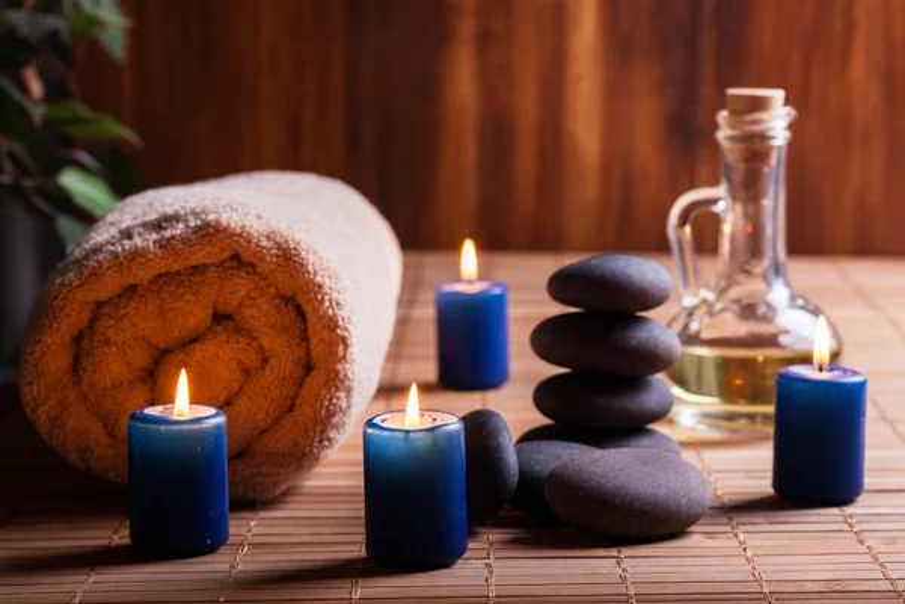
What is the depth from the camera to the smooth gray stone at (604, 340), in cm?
106.0
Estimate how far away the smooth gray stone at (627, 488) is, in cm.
96.4
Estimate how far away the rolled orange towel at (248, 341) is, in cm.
103.0
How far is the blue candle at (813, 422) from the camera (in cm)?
101.9
